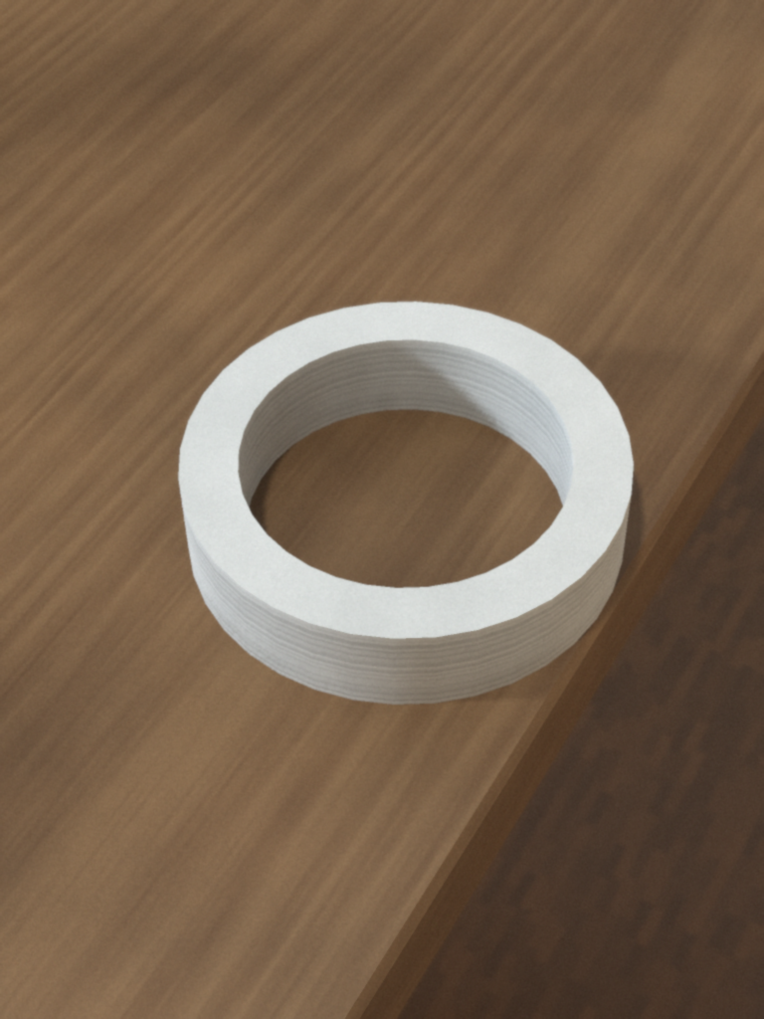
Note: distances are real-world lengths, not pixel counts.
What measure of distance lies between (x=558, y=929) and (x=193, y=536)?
3.252ft

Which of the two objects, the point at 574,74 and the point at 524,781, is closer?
the point at 524,781

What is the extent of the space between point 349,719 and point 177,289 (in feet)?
0.48

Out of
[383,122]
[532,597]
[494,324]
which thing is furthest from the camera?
[383,122]

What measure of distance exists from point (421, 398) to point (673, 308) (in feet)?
0.25

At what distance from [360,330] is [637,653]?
1087mm

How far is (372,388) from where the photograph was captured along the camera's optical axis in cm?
45.0

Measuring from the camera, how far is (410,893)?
368mm

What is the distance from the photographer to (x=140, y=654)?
1.340ft

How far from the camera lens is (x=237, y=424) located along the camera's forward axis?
0.42m

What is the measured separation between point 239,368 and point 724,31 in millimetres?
220

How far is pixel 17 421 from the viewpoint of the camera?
456 millimetres

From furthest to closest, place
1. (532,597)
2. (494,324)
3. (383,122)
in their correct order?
1. (383,122)
2. (494,324)
3. (532,597)

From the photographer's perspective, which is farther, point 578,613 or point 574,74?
point 574,74

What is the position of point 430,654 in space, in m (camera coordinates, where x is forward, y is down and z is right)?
(0.385, 0.030, 0.010)

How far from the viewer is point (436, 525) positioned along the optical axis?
432 millimetres

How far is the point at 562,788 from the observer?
4.629 feet

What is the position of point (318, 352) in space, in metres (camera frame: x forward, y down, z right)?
(0.436, -0.037, -0.015)

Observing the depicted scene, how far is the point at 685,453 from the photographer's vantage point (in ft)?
1.46

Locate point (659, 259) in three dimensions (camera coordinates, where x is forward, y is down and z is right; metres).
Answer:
(0.492, -0.067, 0.075)

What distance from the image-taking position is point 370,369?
445 millimetres

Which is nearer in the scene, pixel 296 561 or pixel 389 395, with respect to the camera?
pixel 296 561
